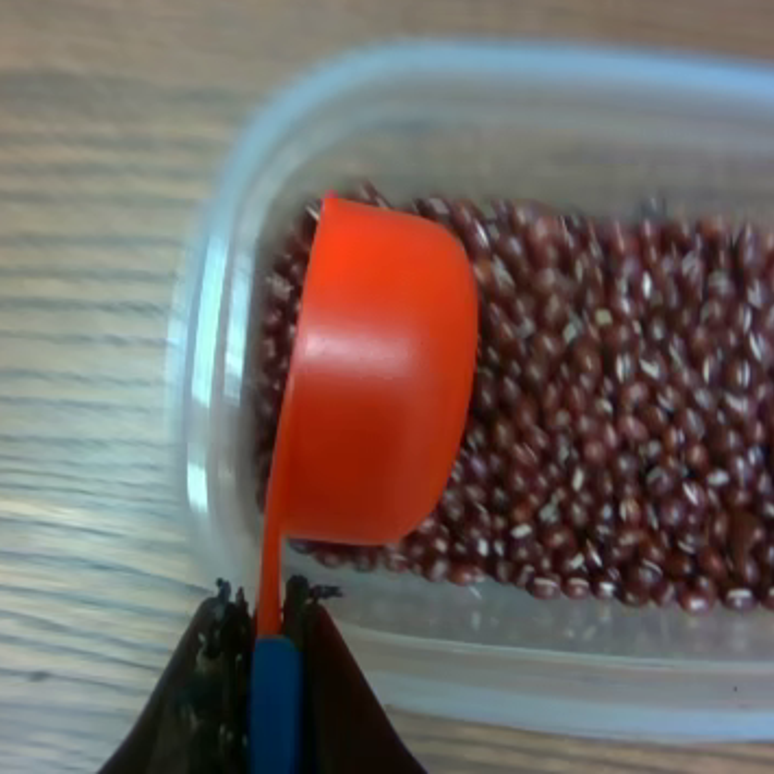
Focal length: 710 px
**Determine the left-right offset of the scoop from the fingertips. Reply in plain English.**
In the left-right direction, the scoop is displaced from the claw by 0.015 m to the right.

**In gripper-forward terms, how far away is the scoop from the tips? Reply in plain English.**
Ignoring sideways offset, the scoop is ahead of the fingertips along the gripper's pointing direction by 0.032 m.

**What distance along the pointing axis separates the jaws from the bowl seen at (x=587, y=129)? Reply in plain English.**
For the fingertips to be even with the bowl, the arm must advance 0.077 m.

**Calculate the tool-frame translation, excluding approach, that aligns the gripper with the bowl. Reply in plain English.**
Getting the TCP in line with the bowl takes 0.060 m to the right and 0.058 m up.

**vertical distance from gripper axis to the scoop (gripper frame)? Reply in plain English.**
The gripper's vertical error to the scoop, expressed in its own frame, is 0.019 m up.

